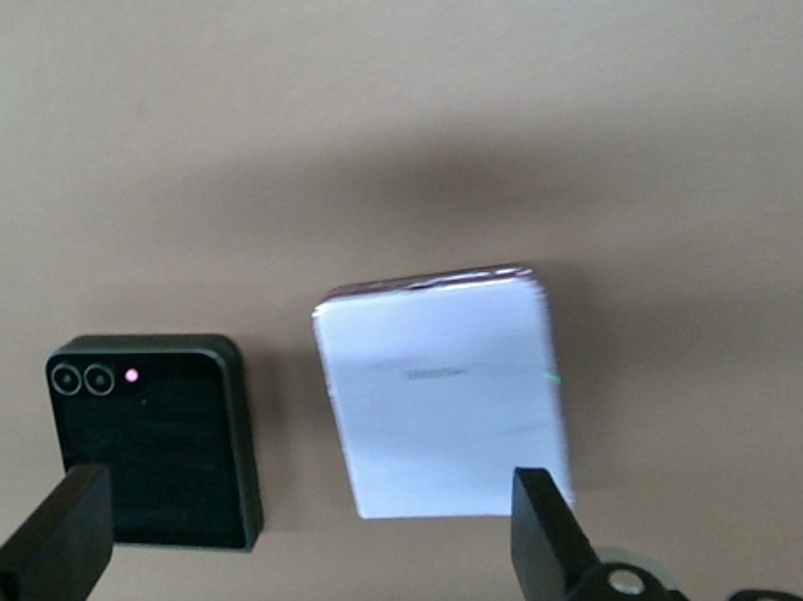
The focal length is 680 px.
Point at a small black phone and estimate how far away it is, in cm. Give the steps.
Pixel: (159, 438)
Opposite edges: (62, 456), (251, 433)
Apparent span = √((251 − 62)² + (456 − 433)²) = 190 px
Real span ≈ 7.4 cm
Distance = focal length × real span ÷ apparent span = 680 × 7.4 ÷ 190 = 26.5 cm
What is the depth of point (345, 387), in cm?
22.9
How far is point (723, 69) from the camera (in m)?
0.20
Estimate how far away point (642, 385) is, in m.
0.23
